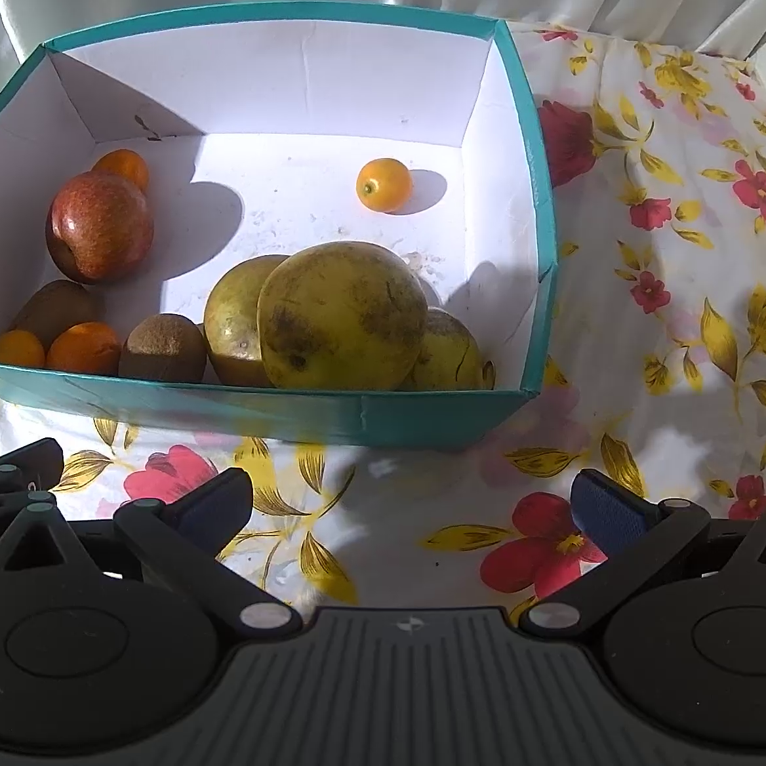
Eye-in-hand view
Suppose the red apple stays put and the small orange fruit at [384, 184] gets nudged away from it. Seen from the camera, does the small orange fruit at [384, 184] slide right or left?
right
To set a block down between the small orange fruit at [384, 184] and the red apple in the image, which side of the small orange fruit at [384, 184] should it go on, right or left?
left
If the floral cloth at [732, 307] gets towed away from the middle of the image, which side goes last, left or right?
left
